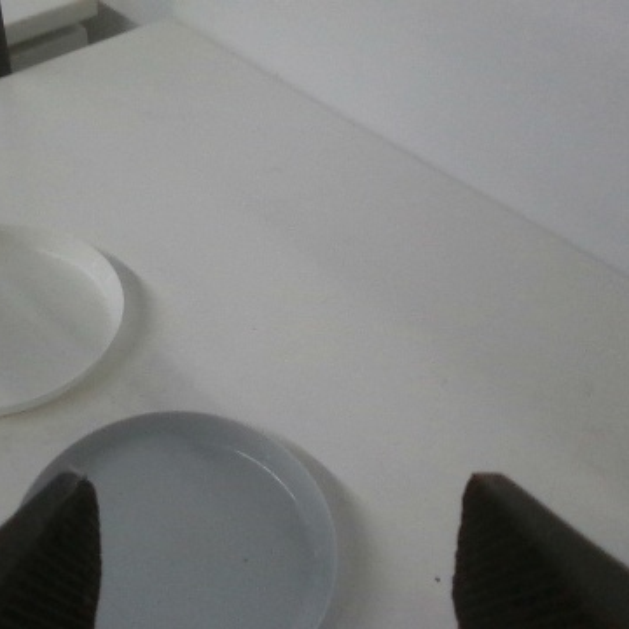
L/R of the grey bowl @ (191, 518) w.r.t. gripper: Left.
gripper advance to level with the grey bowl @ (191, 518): 0.31 meters.
